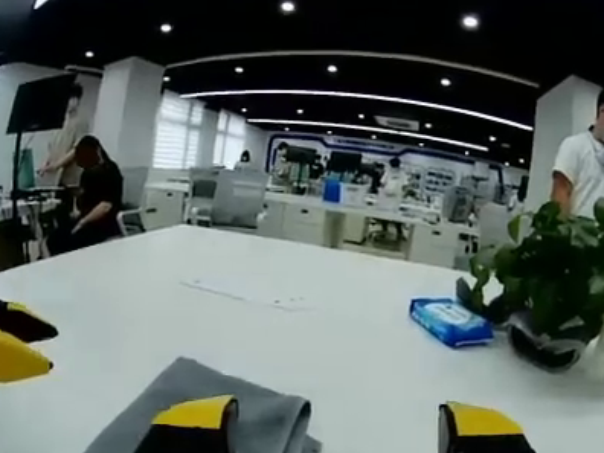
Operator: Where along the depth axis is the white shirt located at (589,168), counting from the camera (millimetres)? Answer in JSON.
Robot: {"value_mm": 1025}
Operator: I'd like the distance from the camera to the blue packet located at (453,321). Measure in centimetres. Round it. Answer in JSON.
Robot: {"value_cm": 53}
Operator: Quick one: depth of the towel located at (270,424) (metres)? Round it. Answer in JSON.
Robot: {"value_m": 0.25}
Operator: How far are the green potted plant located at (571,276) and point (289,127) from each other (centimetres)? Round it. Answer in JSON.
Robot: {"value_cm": 584}
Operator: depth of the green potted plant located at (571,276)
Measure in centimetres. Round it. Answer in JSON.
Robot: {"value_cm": 37}
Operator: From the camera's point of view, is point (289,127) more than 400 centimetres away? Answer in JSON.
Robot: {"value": true}
